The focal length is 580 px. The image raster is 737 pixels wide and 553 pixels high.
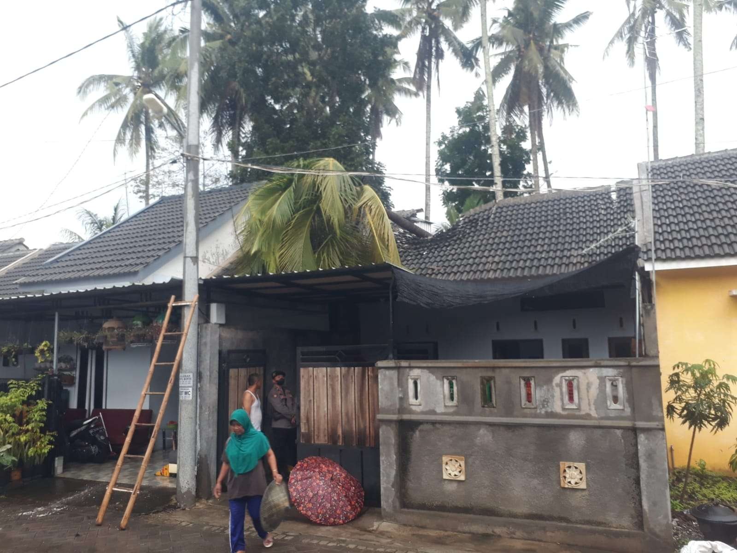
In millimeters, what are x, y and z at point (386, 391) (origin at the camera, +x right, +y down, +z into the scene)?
(207, 1337, 6730)

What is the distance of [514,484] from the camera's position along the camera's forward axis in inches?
240

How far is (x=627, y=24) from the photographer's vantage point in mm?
24188

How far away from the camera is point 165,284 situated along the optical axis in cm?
804

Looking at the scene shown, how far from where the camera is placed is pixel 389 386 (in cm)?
672

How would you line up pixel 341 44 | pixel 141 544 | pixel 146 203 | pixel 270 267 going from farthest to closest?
pixel 146 203 → pixel 341 44 → pixel 270 267 → pixel 141 544

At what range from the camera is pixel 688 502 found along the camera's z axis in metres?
6.84

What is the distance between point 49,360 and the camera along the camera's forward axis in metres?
10.6

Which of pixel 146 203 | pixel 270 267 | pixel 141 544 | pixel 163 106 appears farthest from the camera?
pixel 146 203

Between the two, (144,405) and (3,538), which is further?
(144,405)

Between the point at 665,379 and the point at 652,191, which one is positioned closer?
the point at 665,379

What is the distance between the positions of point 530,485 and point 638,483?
1.03m

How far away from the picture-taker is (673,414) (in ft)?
22.5

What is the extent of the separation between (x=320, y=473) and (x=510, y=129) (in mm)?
19415

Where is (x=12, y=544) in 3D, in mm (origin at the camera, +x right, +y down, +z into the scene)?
(-3889, 2927, 6297)

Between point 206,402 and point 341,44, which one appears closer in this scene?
point 206,402

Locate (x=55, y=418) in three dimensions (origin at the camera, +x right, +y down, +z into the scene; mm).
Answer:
(-5134, 2320, 9438)

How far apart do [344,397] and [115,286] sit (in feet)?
14.8

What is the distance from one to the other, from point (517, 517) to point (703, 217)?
6135mm

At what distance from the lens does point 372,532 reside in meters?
6.32

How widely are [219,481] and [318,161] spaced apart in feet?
22.1

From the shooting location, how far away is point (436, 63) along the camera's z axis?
1024 inches

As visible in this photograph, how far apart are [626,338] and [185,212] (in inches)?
296
